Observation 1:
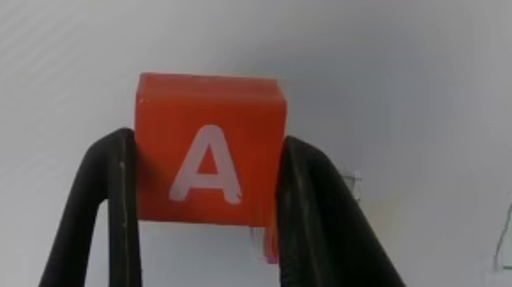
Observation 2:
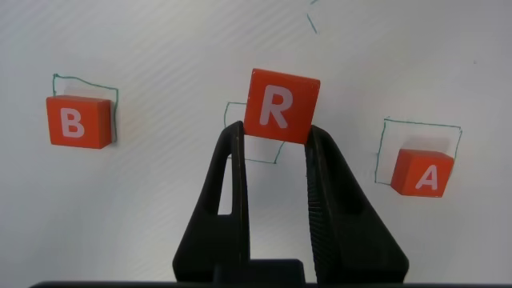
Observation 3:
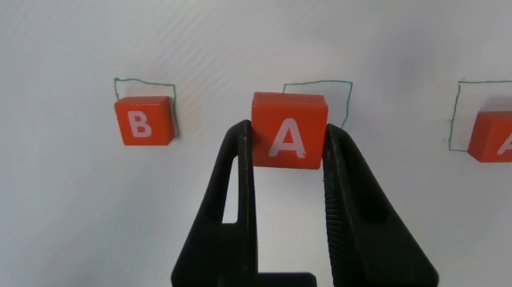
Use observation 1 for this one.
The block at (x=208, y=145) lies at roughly 117 mm from the camera.
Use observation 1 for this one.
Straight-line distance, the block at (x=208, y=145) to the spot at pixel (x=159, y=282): 157 mm.
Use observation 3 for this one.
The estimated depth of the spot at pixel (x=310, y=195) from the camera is 211 mm.
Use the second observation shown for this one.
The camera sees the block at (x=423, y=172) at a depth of 170 mm.
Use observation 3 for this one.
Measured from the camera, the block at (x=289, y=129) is 116 mm away.
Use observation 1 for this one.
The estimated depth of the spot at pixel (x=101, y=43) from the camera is 218 mm.
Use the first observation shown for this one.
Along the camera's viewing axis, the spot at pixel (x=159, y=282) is 256 mm out.
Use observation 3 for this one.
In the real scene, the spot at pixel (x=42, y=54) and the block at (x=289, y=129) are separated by 169 mm, point to point.
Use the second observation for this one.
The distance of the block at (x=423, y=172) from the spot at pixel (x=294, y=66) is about 111 mm.
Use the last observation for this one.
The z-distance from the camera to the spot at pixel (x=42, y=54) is 181 mm.
